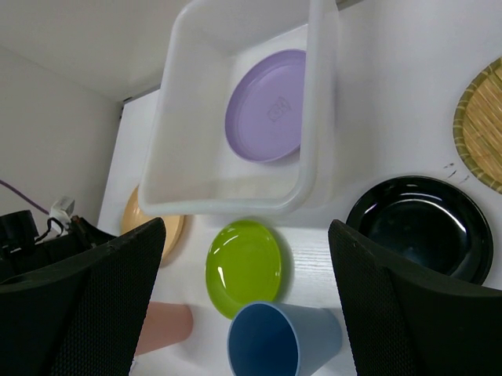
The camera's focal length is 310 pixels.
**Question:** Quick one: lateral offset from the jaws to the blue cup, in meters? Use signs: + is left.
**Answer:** -0.038

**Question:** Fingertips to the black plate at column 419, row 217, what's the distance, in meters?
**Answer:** 0.272

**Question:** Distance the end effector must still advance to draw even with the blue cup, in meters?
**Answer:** 0.013

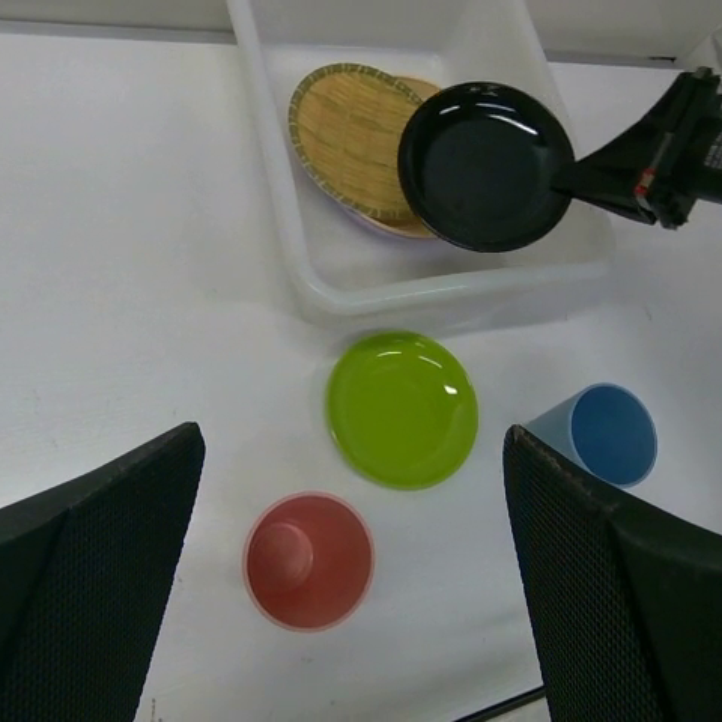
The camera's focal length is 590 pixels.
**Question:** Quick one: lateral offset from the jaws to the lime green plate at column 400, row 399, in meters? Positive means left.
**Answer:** -0.030

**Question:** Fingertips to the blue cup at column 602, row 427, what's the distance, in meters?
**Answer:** 0.435

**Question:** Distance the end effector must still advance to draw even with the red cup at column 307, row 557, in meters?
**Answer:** 0.099

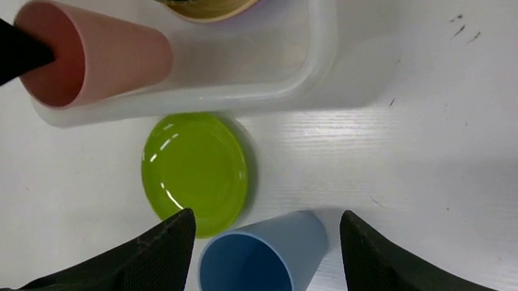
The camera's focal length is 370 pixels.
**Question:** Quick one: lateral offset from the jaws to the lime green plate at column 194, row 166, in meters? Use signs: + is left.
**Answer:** 0.098

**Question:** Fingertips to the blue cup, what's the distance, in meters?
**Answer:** 0.226

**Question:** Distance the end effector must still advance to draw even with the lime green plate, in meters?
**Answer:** 0.201

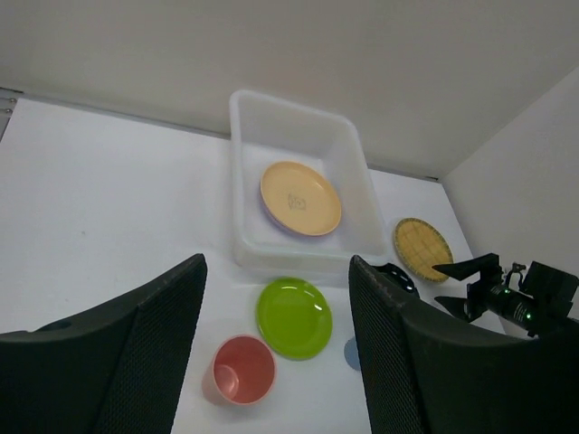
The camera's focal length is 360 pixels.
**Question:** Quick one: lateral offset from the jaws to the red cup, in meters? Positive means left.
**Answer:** 0.069

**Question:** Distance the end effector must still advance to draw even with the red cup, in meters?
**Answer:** 0.075

